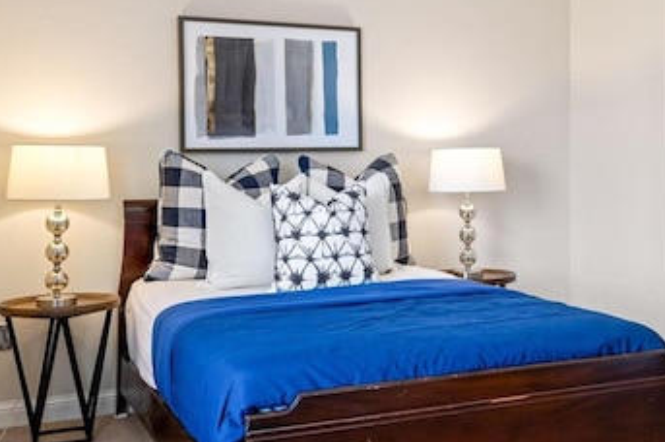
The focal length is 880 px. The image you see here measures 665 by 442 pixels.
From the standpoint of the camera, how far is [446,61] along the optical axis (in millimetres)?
4557

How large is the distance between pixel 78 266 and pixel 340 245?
1.21 m

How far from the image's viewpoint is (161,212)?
3764mm

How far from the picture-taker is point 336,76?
4284 mm

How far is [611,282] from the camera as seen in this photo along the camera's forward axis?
465 centimetres

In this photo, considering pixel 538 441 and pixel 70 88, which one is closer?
pixel 538 441

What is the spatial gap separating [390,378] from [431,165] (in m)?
2.18

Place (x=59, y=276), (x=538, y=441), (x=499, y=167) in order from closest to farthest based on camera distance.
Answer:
1. (x=538, y=441)
2. (x=59, y=276)
3. (x=499, y=167)

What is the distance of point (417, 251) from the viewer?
179 inches

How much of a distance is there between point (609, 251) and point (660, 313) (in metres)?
0.46

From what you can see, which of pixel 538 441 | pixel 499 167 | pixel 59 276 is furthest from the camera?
pixel 499 167

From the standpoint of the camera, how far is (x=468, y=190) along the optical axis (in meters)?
4.18

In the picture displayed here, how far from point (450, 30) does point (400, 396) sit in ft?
9.07

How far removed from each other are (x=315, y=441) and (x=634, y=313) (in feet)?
9.35

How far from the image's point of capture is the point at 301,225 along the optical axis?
343 centimetres

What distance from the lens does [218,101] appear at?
160 inches

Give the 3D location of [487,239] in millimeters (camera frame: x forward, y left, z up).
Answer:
(4679, -836, -99)

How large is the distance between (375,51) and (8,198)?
1.86 meters

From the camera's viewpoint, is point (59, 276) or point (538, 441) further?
point (59, 276)

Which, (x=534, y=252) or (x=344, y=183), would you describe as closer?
(x=344, y=183)

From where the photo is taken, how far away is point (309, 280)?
133 inches

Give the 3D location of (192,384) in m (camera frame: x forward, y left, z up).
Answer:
(2.52, 0.38, -0.45)

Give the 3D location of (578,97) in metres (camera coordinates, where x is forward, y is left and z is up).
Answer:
(4.82, -1.39, 0.69)
